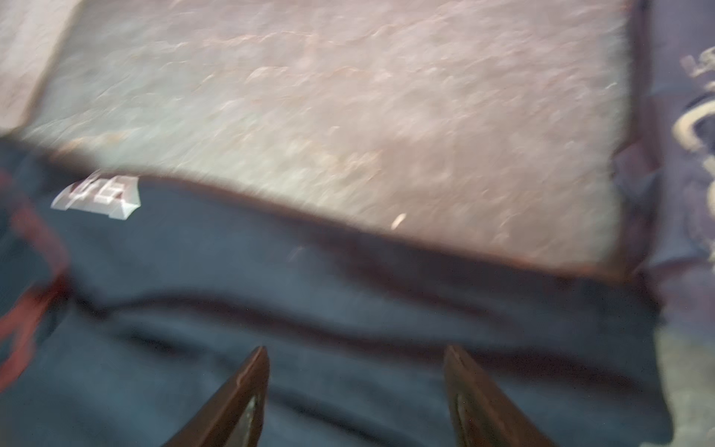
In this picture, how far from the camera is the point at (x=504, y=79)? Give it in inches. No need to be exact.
9 in
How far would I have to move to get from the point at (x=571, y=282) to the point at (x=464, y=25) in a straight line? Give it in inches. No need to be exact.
9 in
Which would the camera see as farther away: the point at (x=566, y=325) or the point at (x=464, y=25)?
the point at (x=464, y=25)
